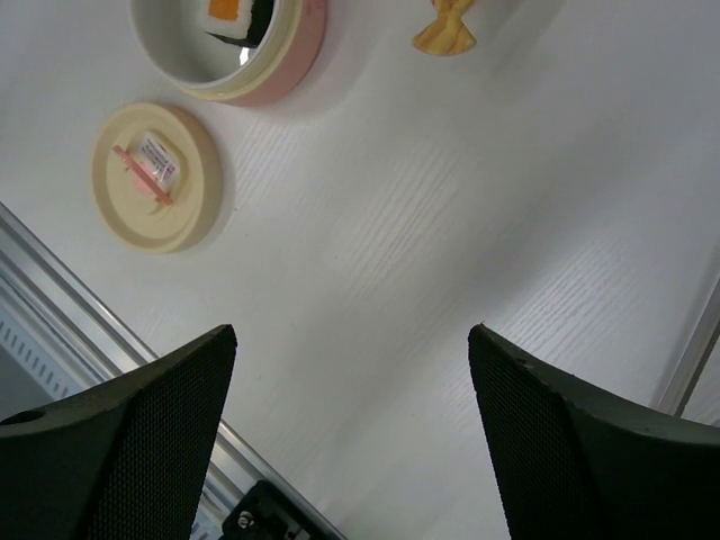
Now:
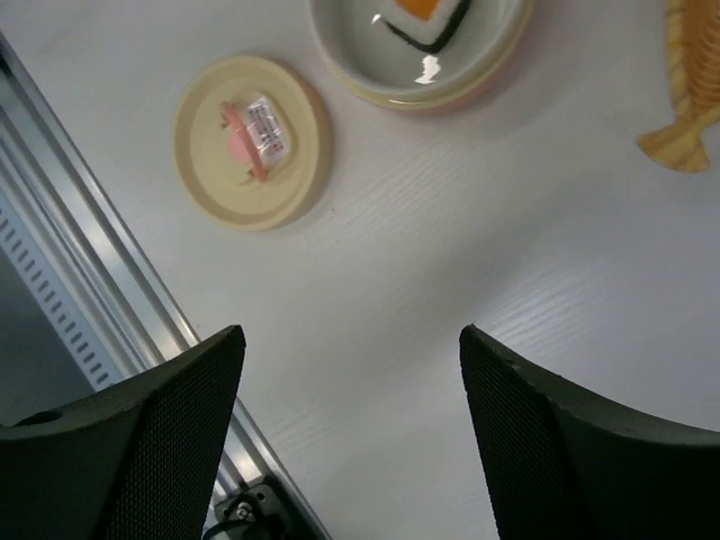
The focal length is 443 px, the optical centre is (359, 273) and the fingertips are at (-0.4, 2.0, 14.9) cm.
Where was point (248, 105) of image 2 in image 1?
[140, 144]
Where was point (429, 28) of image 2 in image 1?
[239, 25]
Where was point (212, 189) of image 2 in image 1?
[133, 224]
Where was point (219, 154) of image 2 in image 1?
[130, 192]
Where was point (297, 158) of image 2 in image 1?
[190, 174]
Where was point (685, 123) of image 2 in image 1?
[444, 13]
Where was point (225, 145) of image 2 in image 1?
[132, 183]
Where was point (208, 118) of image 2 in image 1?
[115, 167]
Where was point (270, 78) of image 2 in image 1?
[150, 116]
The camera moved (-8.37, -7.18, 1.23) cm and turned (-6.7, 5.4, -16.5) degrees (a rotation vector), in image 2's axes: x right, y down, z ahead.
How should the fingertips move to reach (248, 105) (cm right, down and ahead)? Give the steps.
Same point in image 1: (140, 144)
Lens distortion: small
Corrected for the turn = (140, 144) rotated by (6.7, -5.4, 16.5) degrees = (132, 7)
Shift in x = 132 - 248 = -116 px
Pixels from centre = 132 - 359 = -227 px
Depth = (focal length * move right - pixels from centre * move ahead) / shift = (443 * (-8.37) - (-227) * 1.23) / (-116) = (-3707.91 - (-279.21)) / (-116) = -3428.7 / (-116) = 29.6 cm
Right of the camera ≈ -7.5 cm
Down from the camera ≈ -11.4 cm
From the fingertips = (right, down, depth) - fingertips = (-7.5, -11.4, 29.6) - (-0.4, 2.0, 14.9) = (-7.1, -13.4, 14.7) cm
Is that point where the fingertips would close? no
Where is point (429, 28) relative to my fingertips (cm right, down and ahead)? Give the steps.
Same point in image 1: (239, 25)
Lens distortion: small
Corrected for the turn = (239, 25) rotated by (6.7, -5.4, 16.5) degrees = (274, -89)
Shift in x = 274 - 429 = -155 px
Pixels from centre = 274 - 359 = -85 px
Depth = (focal length * move right - pixels from centre * move ahead) / shift = (443 * (-8.37) - (-85) * 1.23) / (-155) = (-3707.91 - (-104.55)) / (-155) = -3603.36 / (-155) = 23.2 cm
Right of the camera ≈ 3.7 cm
Down from the camera ≈ -13.0 cm
From the fingertips = (right, down, depth) - fingertips = (3.7, -13.0, 23.2) - (-0.4, 2.0, 14.9) = (4.1, -15.0, 8.3) cm
Is that point where the fingertips would close? no
